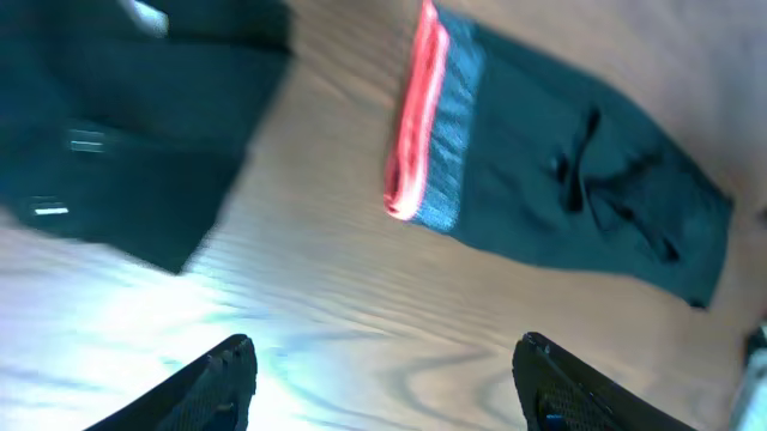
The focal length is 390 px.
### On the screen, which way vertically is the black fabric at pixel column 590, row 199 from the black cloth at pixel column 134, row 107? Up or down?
Down

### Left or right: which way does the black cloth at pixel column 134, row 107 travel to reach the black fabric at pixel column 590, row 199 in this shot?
Right

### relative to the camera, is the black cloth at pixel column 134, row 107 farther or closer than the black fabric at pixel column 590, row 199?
Closer

